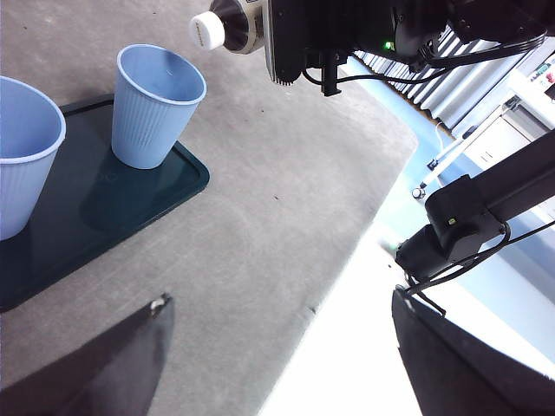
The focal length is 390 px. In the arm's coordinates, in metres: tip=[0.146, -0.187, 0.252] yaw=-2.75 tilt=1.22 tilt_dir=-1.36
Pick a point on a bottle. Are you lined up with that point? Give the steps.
Bottle: pixel (231, 25)
Where the gripper would land if lowered vertically: below the image
Offset right in the image: about -0.036 m
Offset up in the image: about 0.265 m
Image right, in the arm's axes = (cos(yaw), sin(yaw)) = (cos(-2.75), sin(-2.75)) = (-0.924, -0.382)
Image up, in the arm's axes = (-sin(yaw), cos(yaw)) = (0.382, -0.924)
Move = offset right * image right + offset up * image up = -0.036 * (-0.924, -0.382) + 0.265 * (0.382, -0.924) = (0.134, -0.231) m
Target = tip + move = (0.146, -0.187) + (0.134, -0.231) = (0.280, -0.418) m
Length of the move = sqrt(0.134^2 + (-0.231)^2) = 0.267 m
Lined up (within 0.02 m)? 0.267 >= 0.02, so no
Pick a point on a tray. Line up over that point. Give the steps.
Tray: pixel (97, 199)
Where the gripper would land if lowered vertically: below the image
Offset right in the image: about -0.099 m
Offset up in the image: about 0.217 m
Image right, in the arm's axes = (cos(yaw), sin(yaw)) = (cos(-2.75), sin(-2.75)) = (-0.924, -0.382)
Image up, in the arm's axes = (-sin(yaw), cos(yaw)) = (0.382, -0.924)
Move = offset right * image right + offset up * image up = -0.099 * (-0.924, -0.382) + 0.217 * (0.382, -0.924) = (0.174, -0.163) m
Target = tip + move = (0.146, -0.187) + (0.174, -0.163) = (0.320, -0.350) m
Length of the move = sqrt(0.174^2 + (-0.163)^2) = 0.238 m
Already lined up (within 0.02 m)? 0.238 >= 0.02, so no
